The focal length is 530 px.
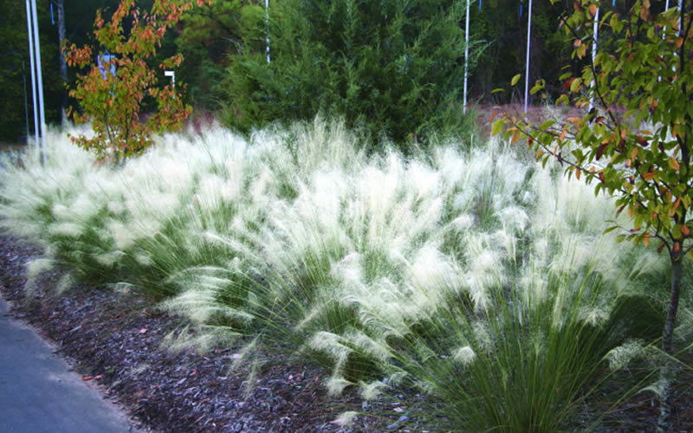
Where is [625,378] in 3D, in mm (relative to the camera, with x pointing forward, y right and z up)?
(2221, 1169, -676)

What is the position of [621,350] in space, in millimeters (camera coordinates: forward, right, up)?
(1756, 910, -443)

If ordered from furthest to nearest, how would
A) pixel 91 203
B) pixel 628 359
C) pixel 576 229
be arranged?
pixel 91 203 → pixel 576 229 → pixel 628 359

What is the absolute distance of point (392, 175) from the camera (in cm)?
315

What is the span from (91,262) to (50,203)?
4.14ft

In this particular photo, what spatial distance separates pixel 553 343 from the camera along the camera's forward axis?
1.88m

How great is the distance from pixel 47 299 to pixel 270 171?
2.01 m

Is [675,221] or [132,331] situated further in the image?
[132,331]

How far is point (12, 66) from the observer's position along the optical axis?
2084 cm

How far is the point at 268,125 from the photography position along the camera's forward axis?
19.2ft

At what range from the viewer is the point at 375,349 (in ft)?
6.81

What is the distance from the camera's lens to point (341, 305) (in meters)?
2.55

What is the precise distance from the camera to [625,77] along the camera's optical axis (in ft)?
6.06

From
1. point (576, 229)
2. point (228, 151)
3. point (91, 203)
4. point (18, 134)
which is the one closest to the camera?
point (576, 229)

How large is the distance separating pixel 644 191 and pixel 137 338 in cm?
287

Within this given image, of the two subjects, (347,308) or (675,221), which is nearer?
(675,221)

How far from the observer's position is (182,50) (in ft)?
79.6

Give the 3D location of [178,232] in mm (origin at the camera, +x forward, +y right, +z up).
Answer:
(3457, -1092, -104)

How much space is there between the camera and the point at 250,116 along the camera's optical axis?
7059 mm

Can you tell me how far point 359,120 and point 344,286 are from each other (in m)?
3.10

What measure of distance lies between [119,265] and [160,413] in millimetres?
1547

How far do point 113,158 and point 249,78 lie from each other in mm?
2000
